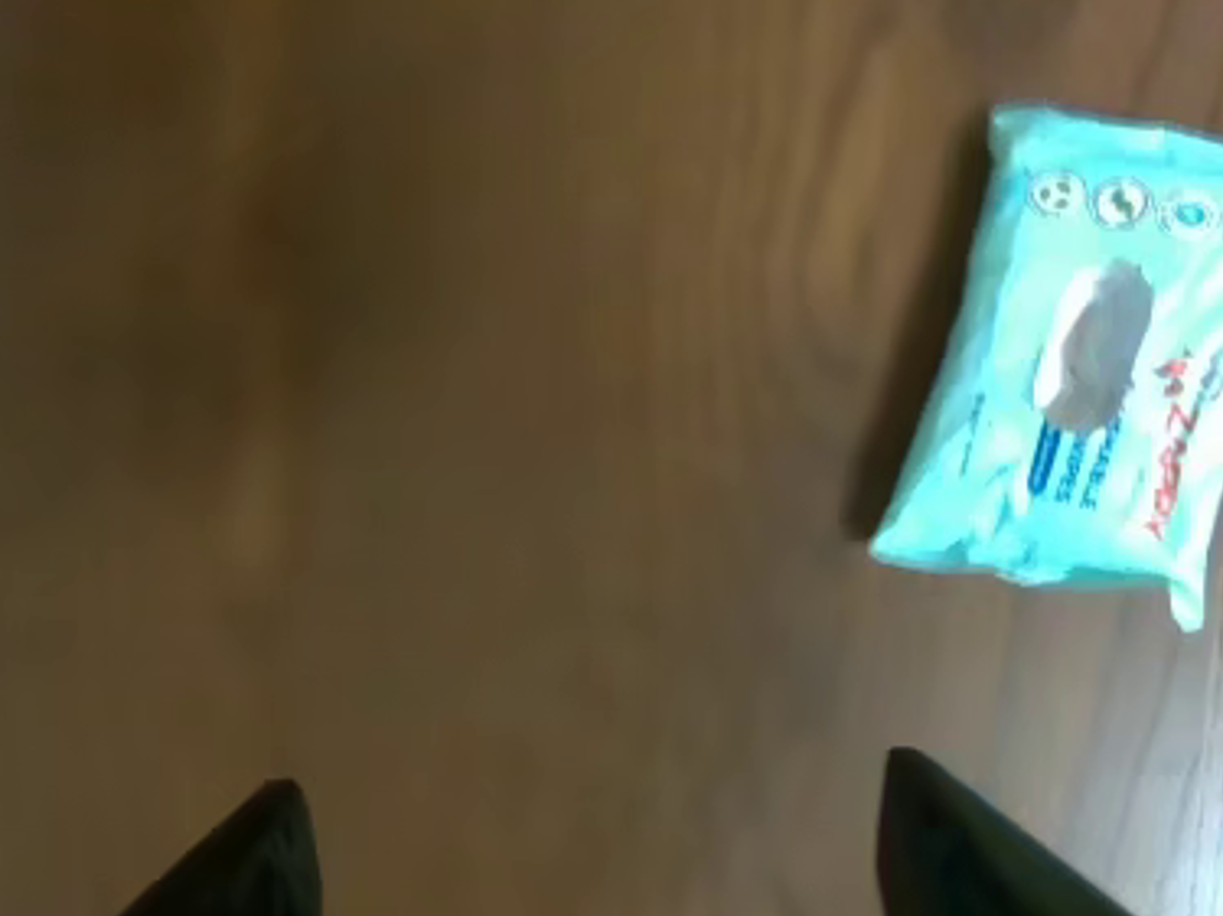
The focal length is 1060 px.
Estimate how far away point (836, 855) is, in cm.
29.5
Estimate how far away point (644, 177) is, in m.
0.313
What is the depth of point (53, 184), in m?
0.350
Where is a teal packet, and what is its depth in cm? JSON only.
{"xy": [1146, 216], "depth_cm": 27.0}
